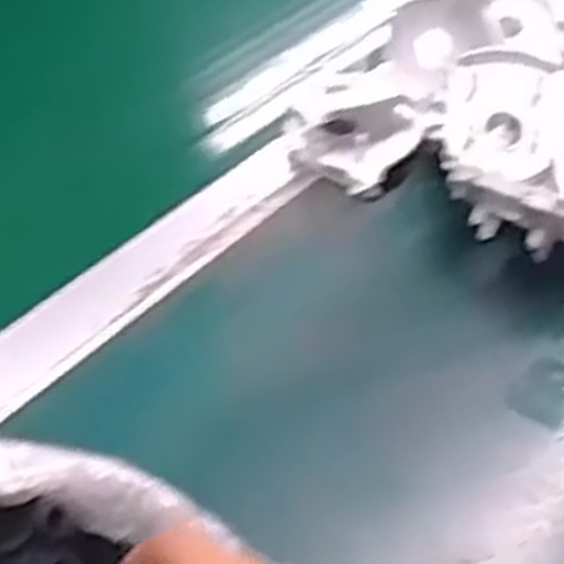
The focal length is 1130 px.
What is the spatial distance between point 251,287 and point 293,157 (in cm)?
8.2

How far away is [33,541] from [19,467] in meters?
0.036

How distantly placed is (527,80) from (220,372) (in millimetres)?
238

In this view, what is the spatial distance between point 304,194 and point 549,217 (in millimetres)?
147

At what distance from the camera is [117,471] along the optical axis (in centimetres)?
46.4

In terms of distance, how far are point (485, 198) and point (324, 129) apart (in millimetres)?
117

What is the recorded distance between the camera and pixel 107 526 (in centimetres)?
46.7

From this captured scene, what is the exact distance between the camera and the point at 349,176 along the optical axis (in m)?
0.654

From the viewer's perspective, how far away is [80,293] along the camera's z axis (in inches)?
23.96

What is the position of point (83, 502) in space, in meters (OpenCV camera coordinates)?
(-0.078, 0.087, 0.461)

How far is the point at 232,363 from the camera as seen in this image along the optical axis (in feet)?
2.112

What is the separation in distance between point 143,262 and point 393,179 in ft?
0.497

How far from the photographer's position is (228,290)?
640 mm

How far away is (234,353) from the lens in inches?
25.34

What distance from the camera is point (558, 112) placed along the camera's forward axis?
62.3 centimetres

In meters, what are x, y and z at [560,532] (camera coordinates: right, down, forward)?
(0.131, 0.117, 0.529)

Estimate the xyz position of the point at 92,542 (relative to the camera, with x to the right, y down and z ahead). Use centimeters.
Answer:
(-7.7, 10.6, 47.4)

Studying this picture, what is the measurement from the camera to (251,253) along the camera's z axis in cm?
64.4
